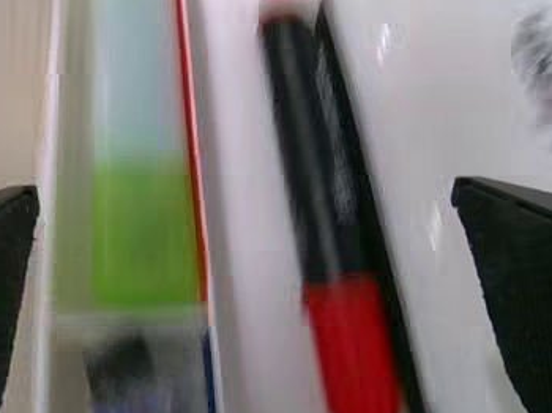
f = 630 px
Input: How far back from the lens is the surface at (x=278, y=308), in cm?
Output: The depth is 16.3 cm.
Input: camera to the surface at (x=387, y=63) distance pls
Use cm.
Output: Maybe 17.9 cm.
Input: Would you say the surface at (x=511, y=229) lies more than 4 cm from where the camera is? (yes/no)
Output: Yes
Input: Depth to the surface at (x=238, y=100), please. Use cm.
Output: Roughly 18.6 cm from the viewpoint.
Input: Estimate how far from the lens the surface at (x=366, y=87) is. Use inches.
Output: That's 7.0 in.
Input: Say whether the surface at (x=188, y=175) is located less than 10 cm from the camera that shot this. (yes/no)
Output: No
